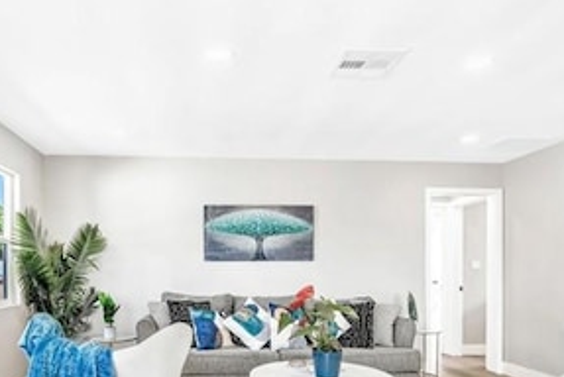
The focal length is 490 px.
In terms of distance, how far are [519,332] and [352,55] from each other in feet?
12.6

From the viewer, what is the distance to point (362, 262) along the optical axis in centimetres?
546

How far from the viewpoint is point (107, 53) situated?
9.03 feet

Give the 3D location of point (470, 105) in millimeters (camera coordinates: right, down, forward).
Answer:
(1333, -550, 3887)

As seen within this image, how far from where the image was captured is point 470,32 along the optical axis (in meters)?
2.74

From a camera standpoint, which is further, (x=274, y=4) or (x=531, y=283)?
(x=531, y=283)

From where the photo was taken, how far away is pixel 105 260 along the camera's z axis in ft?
16.1

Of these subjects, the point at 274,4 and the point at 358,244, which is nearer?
the point at 274,4

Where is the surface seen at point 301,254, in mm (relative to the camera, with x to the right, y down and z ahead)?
(177, 760, 5287)

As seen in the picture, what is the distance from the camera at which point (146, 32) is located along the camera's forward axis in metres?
2.54

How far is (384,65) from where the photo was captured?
310 cm

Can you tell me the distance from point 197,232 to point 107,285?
111 cm

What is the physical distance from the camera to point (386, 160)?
568 cm

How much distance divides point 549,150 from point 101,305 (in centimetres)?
470

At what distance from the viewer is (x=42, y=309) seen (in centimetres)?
391

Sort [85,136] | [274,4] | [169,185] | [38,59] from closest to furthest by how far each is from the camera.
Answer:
1. [274,4]
2. [38,59]
3. [85,136]
4. [169,185]

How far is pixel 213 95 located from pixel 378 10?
1.36 meters

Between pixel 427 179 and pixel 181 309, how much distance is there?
3117 millimetres

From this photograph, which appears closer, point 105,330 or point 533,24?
point 533,24

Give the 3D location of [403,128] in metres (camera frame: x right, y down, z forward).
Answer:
(1.00, -0.45, 4.46)

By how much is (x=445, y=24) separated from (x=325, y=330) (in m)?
1.69

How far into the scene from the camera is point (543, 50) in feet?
9.80

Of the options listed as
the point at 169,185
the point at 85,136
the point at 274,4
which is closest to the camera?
the point at 274,4
